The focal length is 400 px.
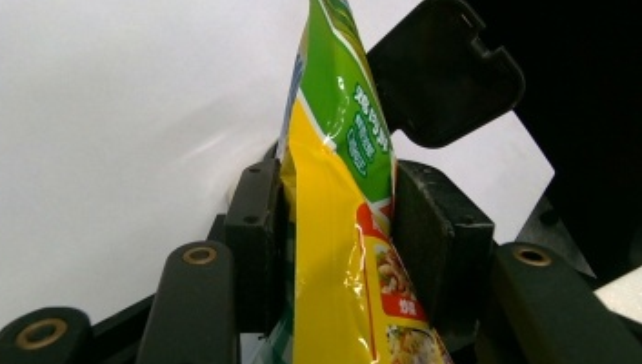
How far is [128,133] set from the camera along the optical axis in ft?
0.823

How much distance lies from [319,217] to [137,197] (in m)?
0.197

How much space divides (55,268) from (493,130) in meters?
0.439

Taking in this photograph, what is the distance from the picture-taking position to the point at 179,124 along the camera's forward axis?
27.1 cm

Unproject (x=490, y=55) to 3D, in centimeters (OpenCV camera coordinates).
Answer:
(8.4, -6.3, 20.2)

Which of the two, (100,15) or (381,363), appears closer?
(381,363)

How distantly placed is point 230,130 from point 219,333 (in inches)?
9.78

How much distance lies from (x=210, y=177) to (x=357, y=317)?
0.216m

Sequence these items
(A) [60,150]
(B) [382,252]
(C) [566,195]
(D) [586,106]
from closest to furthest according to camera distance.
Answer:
1. (B) [382,252]
2. (A) [60,150]
3. (D) [586,106]
4. (C) [566,195]

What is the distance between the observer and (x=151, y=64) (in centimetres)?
27.4

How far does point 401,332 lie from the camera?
76 mm

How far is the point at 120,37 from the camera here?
267mm

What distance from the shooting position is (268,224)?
3.11 inches

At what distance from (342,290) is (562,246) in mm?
1698

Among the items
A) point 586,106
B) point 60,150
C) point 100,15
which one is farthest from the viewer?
point 586,106

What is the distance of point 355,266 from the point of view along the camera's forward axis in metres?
0.079

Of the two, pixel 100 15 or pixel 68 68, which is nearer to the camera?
pixel 68 68

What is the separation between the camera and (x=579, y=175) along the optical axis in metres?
1.262

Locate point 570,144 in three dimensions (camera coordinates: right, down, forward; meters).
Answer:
(0.731, -0.109, 1.195)

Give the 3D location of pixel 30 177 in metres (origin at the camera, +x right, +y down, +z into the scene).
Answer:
(-0.166, -0.003, 0.215)

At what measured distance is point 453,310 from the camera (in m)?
0.081

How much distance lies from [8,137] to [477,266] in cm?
25.3

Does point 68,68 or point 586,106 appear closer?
point 68,68
